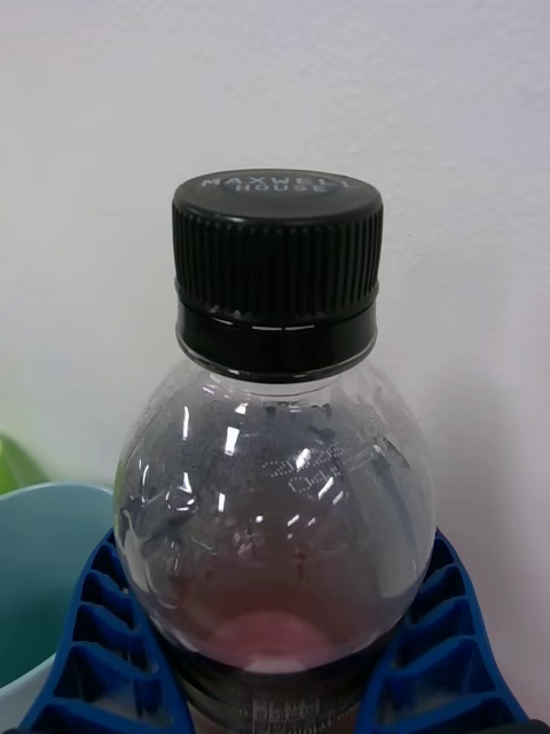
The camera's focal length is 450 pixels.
**Looking at this photo, what's the depth of the point at (29, 432), in cm?**
~40.0 centimeters

**Check: the point at (454, 390) nearer than 10 centimeters to camera? Yes or no?**
no

**How long would a straight line from the point at (348, 92) to the point at (108, 262) be, in cm?**
~15.1 centimeters

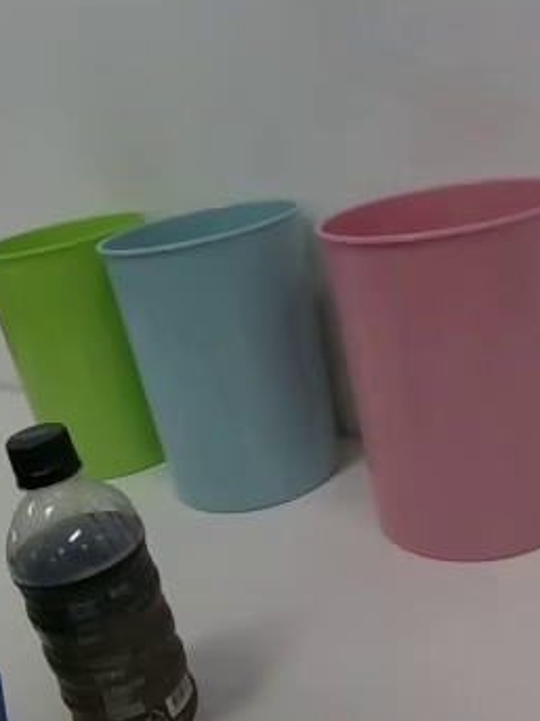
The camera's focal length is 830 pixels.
**Looking at this photo, what's the depth of the bottle at (101, 614), in cm?**
~39.3 centimeters

**Check: the point at (398, 600) nearer than 120 centimeters to camera? Yes or no?**
yes

**How long would a straight line from the bottle at (101, 614) to the point at (299, 154) be, in cm?**
~43.4 centimeters

